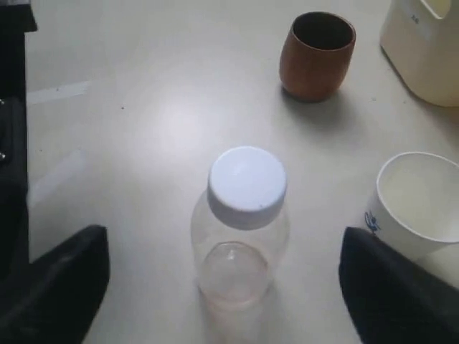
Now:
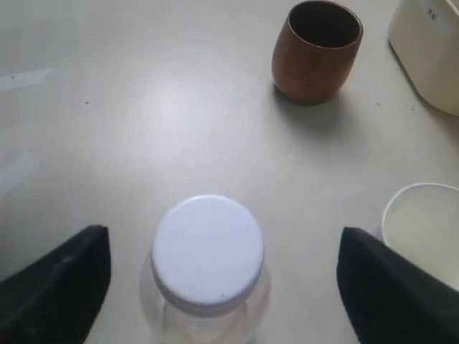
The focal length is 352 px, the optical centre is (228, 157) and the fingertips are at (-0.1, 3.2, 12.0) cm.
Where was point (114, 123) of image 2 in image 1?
[145, 124]
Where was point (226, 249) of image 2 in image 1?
[260, 182]
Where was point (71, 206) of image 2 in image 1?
[113, 194]
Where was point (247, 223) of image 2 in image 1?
[274, 165]
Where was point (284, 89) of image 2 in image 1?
[291, 89]
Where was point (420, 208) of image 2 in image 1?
[411, 175]
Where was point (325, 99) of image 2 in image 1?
[327, 96]
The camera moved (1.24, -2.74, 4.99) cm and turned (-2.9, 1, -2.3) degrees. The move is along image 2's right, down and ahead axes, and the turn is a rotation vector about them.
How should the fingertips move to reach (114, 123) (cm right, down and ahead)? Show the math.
Match in image 1: (145, 124)
Lens distortion: small
Without the rotation = (145, 124) rotated by (2.9, -1, 2.3) degrees = (140, 102)
Shift in x = 140 - 114 = 26 px
Pixels from centre = 140 - 228 = -88 px
Depth = (focal length · move right - pixels from centre · move ahead) / shift = (352 · 1.24 - (-88) · 4.99) / 26 = (436.48 - (-439.12)) / 26 = 875.6 / 26 = 33.7 cm
Right of the camera = (x - centre x) · depth / focal length = (114 - 228) · 33.7 / 352 = -10.9 cm
Down from the camera = (y - centre y) · depth / focal length = (123 - 157) · 33.7 / 352 = -3.3 cm
Offset = (right, down, depth) - fingertips = (-10.9, -3.3, 33.7) - (-0.1, 3.2, 12.0) = (-10.8, -6.5, 21.7) cm
Between the fingers? no
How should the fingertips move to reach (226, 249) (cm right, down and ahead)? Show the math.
Match in image 1: (260, 182)
Lens distortion: small
Without the rotation = (260, 182) rotated by (2.9, -1, 2.3) degrees = (253, 165)
Shift in y = 165 - 249 = -84 px
Pixels from centre = 165 - 157 = 8 px
Depth = (focal length · move down - pixels from centre · move ahead) / shift = (352 · (-2.74) - 8 · 4.99) / (-84) = (-964.48 - 39.92) / (-84) = -1004.4 / (-84) = 12.0 cm
Right of the camera = (x - centre x) · depth / focal length = (226 - 228) · 12.0 / 352 = -0.1 cm
Down from the camera = (y - centre y) · depth / focal length = (249 - 157) · 12.0 / 352 = 3.1 cm
Offset = (right, down, depth) - fingertips = (-0.1, 3.1, 12.0) - (-0.1, 3.2, 12.0) = (0.0, -0.1, 0.0) cm
Between the fingers? yes
